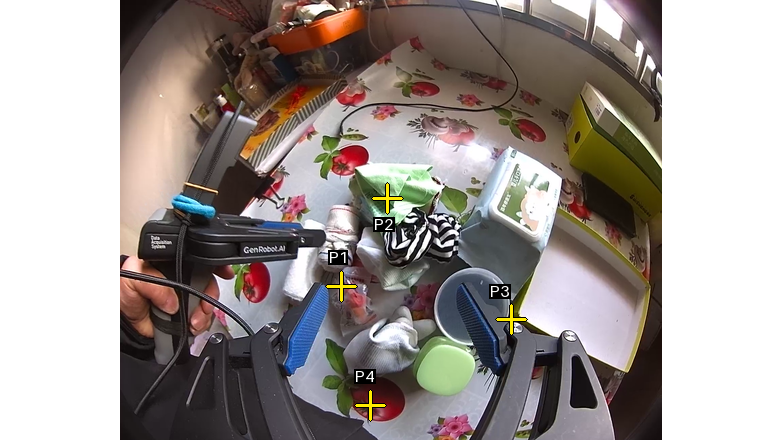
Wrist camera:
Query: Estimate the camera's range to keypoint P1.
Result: 21.8 cm.
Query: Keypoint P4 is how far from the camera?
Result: 18.6 cm.
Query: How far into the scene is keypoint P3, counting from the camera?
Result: 19.6 cm.
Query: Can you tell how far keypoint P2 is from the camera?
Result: 22.3 cm.
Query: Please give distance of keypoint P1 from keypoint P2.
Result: 10.8 cm.
